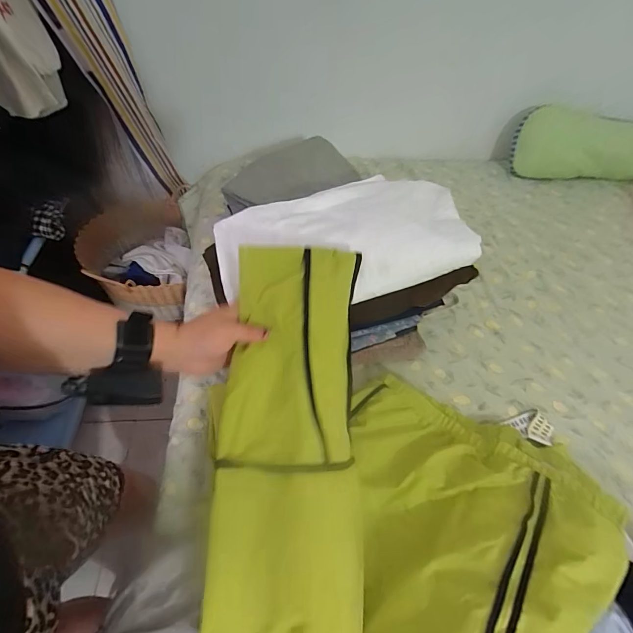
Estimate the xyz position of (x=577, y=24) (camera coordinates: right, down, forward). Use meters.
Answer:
(0.541, -0.605, 0.754)

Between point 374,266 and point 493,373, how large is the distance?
0.341 m

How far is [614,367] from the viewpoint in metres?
0.692

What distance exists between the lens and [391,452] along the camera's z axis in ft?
1.879

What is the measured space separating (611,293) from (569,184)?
1.245ft

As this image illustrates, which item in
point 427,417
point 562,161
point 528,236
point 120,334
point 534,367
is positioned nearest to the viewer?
point 120,334

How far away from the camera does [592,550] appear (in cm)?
44.4

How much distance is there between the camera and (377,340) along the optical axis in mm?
646

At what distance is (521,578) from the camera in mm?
423

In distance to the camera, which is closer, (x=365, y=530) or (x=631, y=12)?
(x=365, y=530)

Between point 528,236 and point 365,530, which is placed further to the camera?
point 528,236

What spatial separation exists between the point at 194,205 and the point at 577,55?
106.1cm

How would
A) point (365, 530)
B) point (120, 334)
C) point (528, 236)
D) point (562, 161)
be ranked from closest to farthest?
1. point (120, 334)
2. point (365, 530)
3. point (528, 236)
4. point (562, 161)

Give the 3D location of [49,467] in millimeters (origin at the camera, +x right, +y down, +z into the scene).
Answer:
(-359, 202, 489)

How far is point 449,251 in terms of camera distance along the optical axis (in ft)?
1.795

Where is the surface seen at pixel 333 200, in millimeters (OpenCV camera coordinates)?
(31, -205, 642)

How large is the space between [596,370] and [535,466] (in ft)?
0.907

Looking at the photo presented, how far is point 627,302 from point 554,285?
147 mm

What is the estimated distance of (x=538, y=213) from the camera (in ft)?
3.064

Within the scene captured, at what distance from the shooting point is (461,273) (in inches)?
23.02

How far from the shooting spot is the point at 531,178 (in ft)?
3.354

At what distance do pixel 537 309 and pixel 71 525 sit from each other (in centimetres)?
89.2
